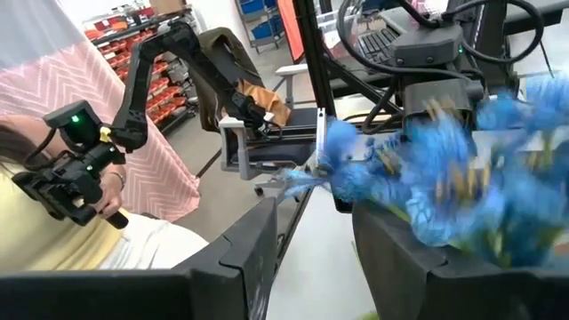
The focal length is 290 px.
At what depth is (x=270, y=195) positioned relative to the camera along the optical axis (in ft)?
7.05

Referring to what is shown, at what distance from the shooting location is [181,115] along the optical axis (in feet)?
13.67

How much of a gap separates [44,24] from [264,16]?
438.9 centimetres

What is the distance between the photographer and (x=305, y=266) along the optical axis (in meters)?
0.49

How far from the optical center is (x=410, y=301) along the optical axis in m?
0.07

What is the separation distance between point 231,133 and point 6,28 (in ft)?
4.07

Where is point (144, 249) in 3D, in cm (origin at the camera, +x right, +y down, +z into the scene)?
(-36.6, 22.3, 73.2)

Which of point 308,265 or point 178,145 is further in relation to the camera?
point 178,145

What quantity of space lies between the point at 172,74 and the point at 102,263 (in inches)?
157.53

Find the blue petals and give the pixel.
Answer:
[427,178]

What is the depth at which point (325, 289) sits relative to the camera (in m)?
0.45

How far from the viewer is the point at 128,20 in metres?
3.71

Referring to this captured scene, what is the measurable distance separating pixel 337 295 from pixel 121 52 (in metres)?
4.05

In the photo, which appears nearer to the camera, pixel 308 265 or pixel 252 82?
pixel 308 265

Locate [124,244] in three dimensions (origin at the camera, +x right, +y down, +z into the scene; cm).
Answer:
(-40.6, 20.6, 70.9)

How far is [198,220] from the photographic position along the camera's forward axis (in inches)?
84.94

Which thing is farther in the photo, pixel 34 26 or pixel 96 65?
pixel 96 65

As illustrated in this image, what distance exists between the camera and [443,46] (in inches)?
9.67
